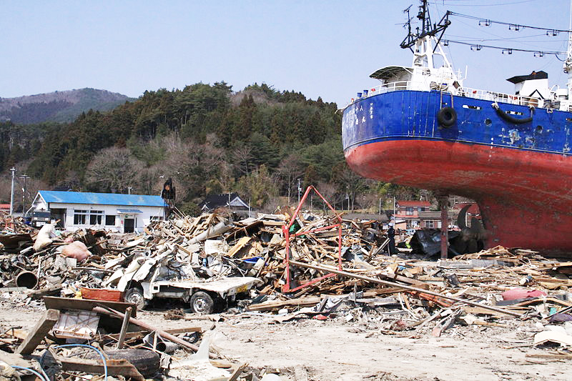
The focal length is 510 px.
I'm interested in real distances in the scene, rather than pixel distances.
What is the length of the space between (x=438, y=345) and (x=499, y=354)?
3.22ft

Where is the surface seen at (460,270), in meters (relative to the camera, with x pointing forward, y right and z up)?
(16.30, 5.61, -2.58)

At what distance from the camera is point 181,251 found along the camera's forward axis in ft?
46.4

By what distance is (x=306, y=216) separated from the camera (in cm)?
1895

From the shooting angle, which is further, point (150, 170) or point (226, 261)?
point (150, 170)

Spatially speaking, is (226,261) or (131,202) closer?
(226,261)

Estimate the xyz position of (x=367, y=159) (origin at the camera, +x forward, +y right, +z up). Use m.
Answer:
(22.55, 3.65, 1.40)

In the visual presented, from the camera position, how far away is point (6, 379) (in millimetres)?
4543

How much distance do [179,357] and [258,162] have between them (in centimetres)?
6951

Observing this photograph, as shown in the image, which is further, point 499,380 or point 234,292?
point 234,292

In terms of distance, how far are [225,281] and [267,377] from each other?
251 inches

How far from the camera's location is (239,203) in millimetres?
59938

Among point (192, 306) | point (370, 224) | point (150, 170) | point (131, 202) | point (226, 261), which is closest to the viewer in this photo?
point (192, 306)

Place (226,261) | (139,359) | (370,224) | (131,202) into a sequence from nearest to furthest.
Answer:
(139,359)
(226,261)
(370,224)
(131,202)

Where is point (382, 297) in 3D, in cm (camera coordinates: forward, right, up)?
(1152, 220, -242)

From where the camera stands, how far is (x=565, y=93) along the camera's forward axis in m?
24.4

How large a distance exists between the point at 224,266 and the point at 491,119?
43.9 ft

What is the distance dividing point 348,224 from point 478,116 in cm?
693

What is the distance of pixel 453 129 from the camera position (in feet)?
66.6

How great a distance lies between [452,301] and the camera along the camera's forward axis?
11039 millimetres

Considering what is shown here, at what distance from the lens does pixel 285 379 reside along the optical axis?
643cm

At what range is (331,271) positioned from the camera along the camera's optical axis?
11.8 metres

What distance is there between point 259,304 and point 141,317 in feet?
8.59
